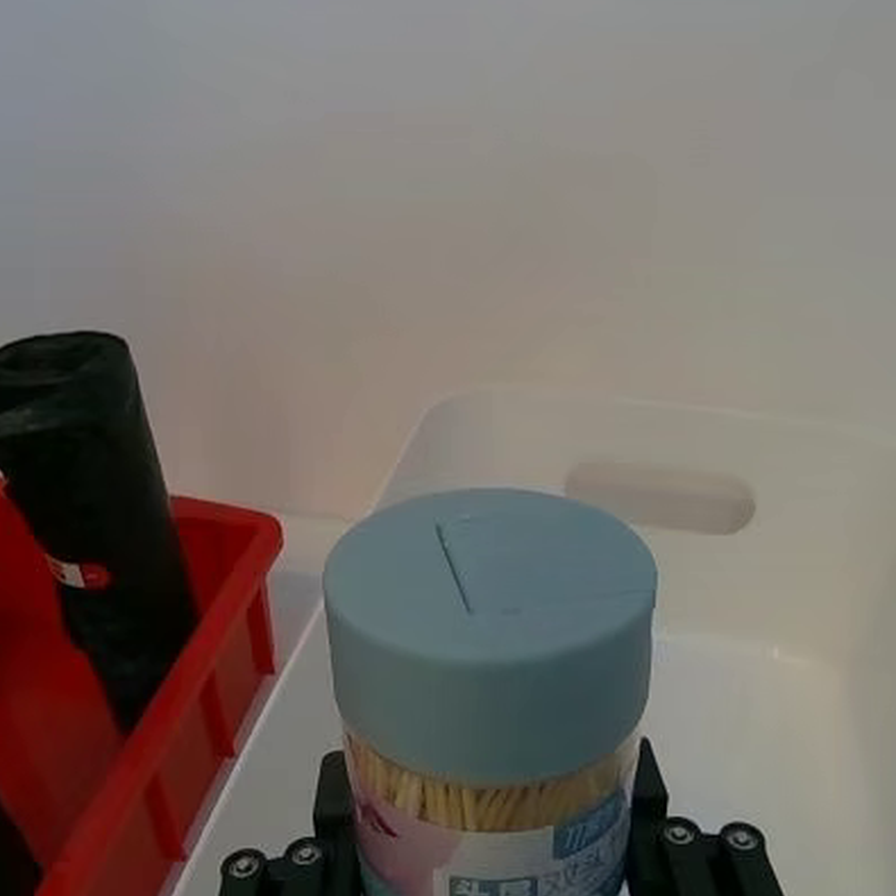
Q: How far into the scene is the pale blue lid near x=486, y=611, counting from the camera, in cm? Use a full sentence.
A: From the lens, the pale blue lid near x=486, y=611 is about 11.2cm away.
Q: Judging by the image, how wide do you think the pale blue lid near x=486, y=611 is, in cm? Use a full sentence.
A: Width-wise, the pale blue lid near x=486, y=611 comes in at 4.1cm.
